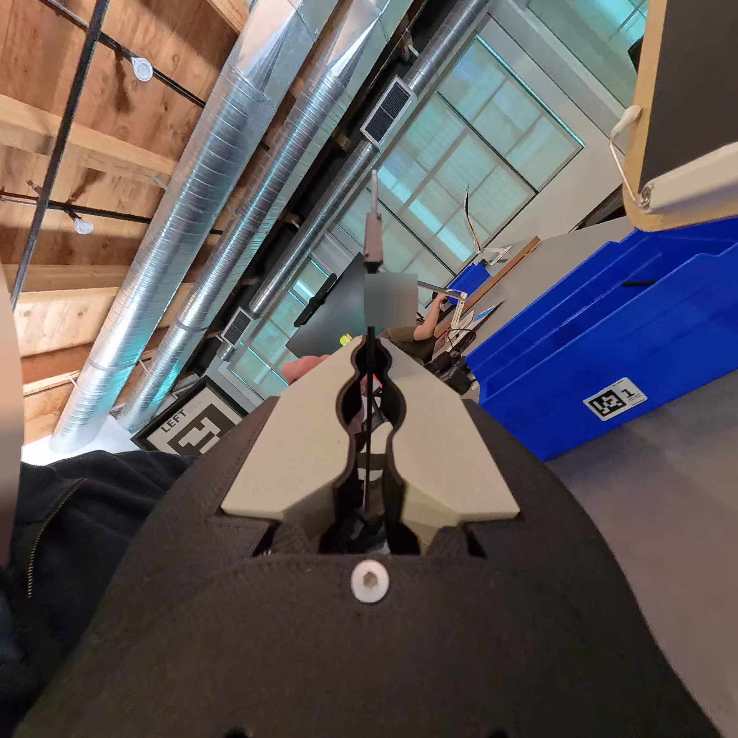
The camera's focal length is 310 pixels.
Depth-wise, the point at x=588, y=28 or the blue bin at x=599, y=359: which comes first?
blue bin at x=599, y=359
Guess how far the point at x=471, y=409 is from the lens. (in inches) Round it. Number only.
4
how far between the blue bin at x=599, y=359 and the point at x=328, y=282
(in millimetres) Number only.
3808
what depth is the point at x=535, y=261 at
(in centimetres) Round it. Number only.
131
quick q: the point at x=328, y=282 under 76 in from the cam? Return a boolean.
False
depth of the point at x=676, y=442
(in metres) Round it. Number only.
0.24
